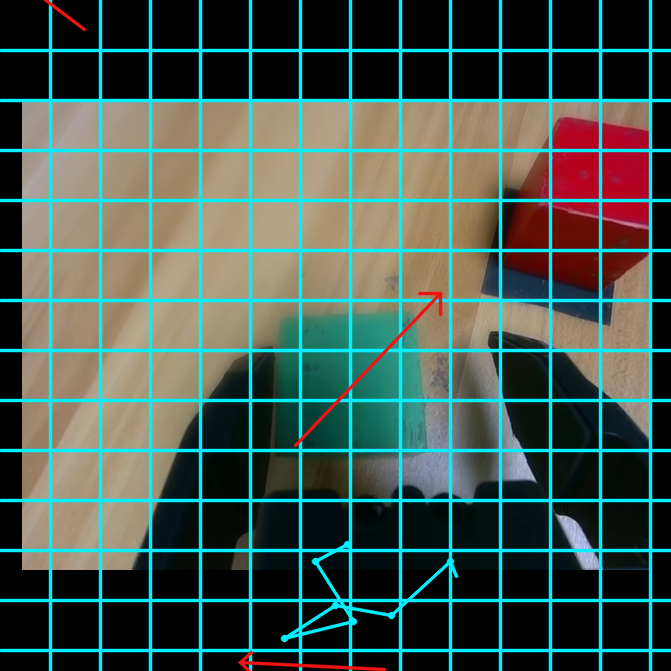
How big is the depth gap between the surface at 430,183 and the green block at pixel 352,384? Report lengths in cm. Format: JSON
{"estimate_cm": 6.6}

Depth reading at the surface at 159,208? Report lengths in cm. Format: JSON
{"estimate_cm": 18.3}

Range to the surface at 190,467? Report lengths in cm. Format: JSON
{"estimate_cm": 7.3}

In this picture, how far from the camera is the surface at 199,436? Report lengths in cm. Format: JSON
{"estimate_cm": 8.0}

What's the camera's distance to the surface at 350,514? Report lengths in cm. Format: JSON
{"estimate_cm": 6.0}

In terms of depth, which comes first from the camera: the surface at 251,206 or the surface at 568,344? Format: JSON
{"estimate": "surface at 568,344"}

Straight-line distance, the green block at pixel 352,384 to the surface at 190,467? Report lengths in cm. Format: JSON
{"estimate_cm": 5.3}

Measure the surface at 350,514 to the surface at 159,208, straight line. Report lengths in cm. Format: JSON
{"estimate_cm": 17.5}

